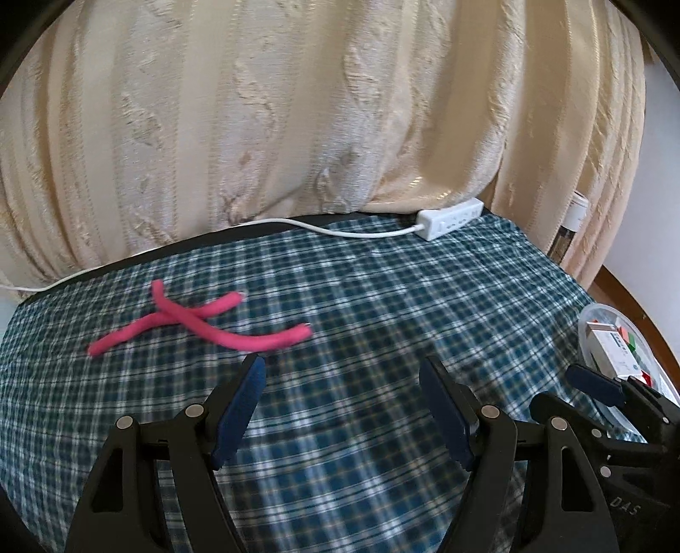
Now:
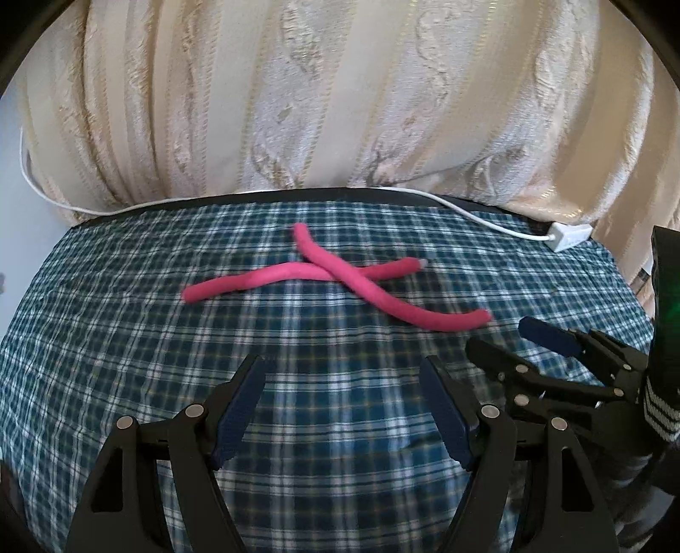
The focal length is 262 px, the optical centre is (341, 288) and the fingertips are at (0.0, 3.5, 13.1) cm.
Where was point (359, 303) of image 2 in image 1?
[198, 338]
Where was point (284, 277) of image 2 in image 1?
[148, 326]
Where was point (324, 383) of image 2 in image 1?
[169, 404]
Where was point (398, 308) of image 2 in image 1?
[219, 338]
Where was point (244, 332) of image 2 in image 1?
[125, 372]
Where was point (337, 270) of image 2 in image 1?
[177, 315]
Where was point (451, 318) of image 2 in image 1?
[265, 339]
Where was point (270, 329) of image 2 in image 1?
[140, 368]
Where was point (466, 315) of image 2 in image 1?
[283, 333]
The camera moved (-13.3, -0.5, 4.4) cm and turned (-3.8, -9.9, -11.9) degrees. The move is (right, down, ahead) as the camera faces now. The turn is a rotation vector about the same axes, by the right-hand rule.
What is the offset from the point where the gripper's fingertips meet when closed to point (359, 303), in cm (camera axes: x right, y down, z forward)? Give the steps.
Match in image 1: (198, 338)
Lens distortion: too large to triangulate
Estimated depth ≈ 23.2 cm
Right of the camera = (x − centre x) × depth ÷ focal length = (359 − 341) × 23.2 ÷ 262 = 1.6 cm
Down from the camera = (y − centre y) × depth ÷ focal length = (303 − 288) × 23.2 ÷ 262 = 1.3 cm
From the fingertips = (right, down, depth) − fingertips = (1.6, 1.3, 23.2) − (0.0, 3.5, 13.1) = (1.6, -2.2, 10.1) cm
Between the fingers? no
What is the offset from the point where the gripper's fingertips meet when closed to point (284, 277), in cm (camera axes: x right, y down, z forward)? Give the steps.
Match in image 1: (148, 326)
Lens distortion: too large to triangulate
Estimated depth ≈ 24.0 cm
Right of the camera = (x − centre x) × depth ÷ focal length = (284 − 341) × 24.0 ÷ 262 = -5.2 cm
Down from the camera = (y − centre y) × depth ÷ focal length = (277 − 288) × 24.0 ÷ 262 = -1.0 cm
From the fingertips = (right, down, depth) − fingertips = (-5.2, -1.0, 24.0) − (0.0, 3.5, 13.1) = (-5.2, -4.5, 10.9) cm
Between the fingers? no
